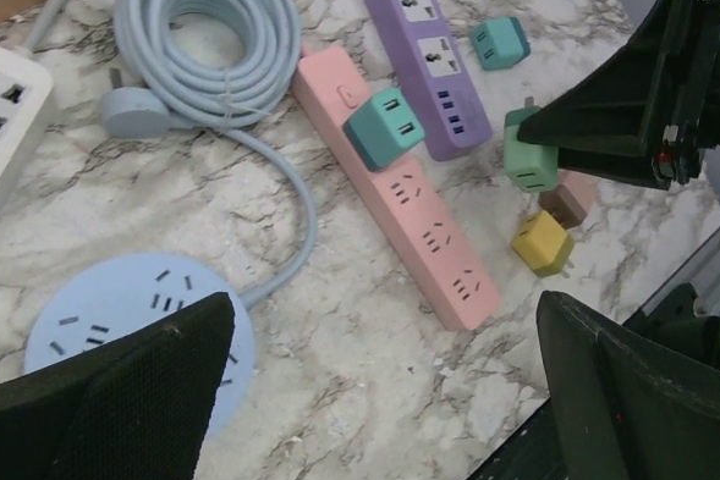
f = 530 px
Input: Does the right side of the frame lie nearer to the round blue socket than the left side does?
A) no
B) yes
Output: A)
Input: Viewing this photo upside down, on which side of the plug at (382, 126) does the round blue socket appear: right or left?
A) left
B) right
Output: B)
